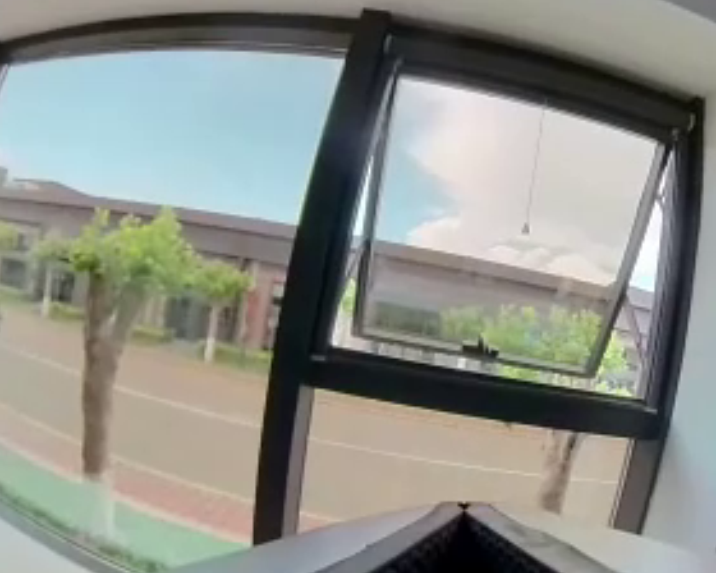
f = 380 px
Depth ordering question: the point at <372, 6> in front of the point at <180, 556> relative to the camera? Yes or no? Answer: yes
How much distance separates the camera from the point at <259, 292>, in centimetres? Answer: 99.9
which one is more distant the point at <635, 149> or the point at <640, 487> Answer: point at <635, 149>
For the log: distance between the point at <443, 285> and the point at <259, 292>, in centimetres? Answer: 51.1
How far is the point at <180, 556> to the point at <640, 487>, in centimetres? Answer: 134.6
